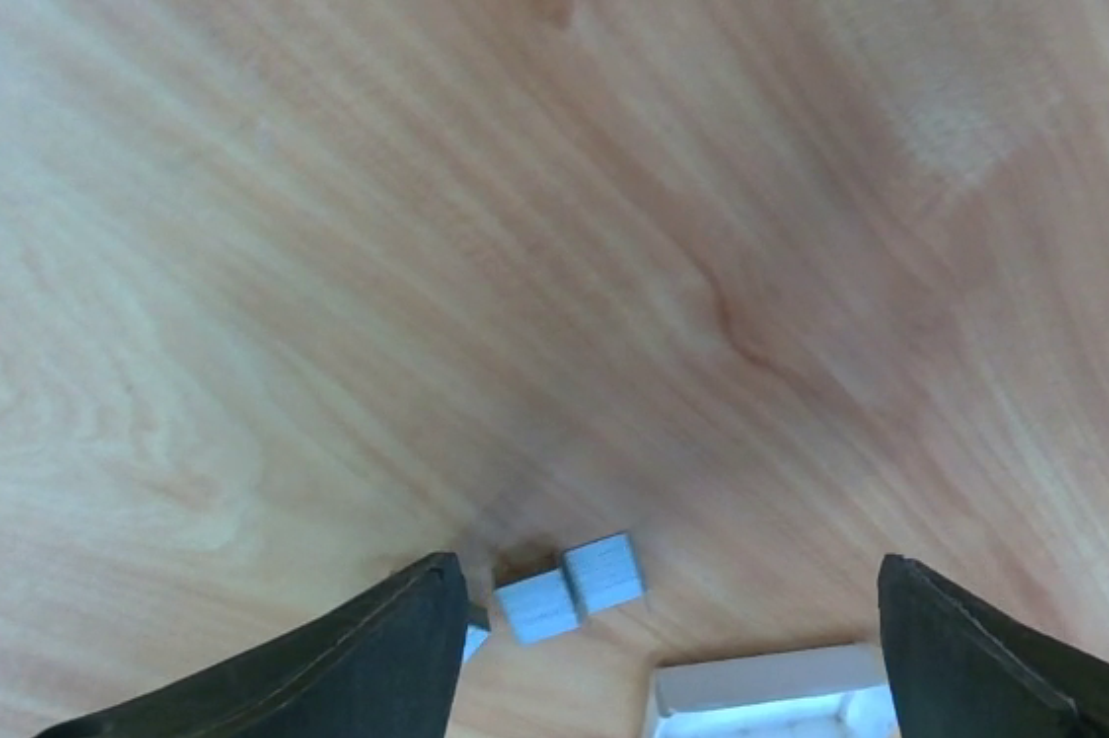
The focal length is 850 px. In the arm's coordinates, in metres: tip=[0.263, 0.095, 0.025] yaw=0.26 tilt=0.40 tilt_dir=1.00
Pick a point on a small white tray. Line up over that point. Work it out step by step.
Small white tray: at (750, 719)
Going straight down, the gripper lands at: (624, 527)
Error right in the picture ≈ 0.024 m
Error up in the picture ≈ -0.056 m
Picture right, in the arm's axes = (cos(yaw), sin(yaw)) = (cos(0.26), sin(0.26)) = (0.966, 0.257)
Picture up, in the arm's axes = (-sin(yaw), cos(yaw)) = (-0.257, 0.966)
Move = error right × picture right + error up × picture up = 0.024 × (0.966, 0.257) + (-0.056) × (-0.257, 0.966) = (0.038, -0.048) m
Target = tip + move = (0.263, 0.095) + (0.038, -0.048) = (0.301, 0.047) m
Length of the move = √(0.038² + (-0.048)²) = 0.061 m
Already lined up (within 0.02 m)? 0.061 ≥ 0.02, so no
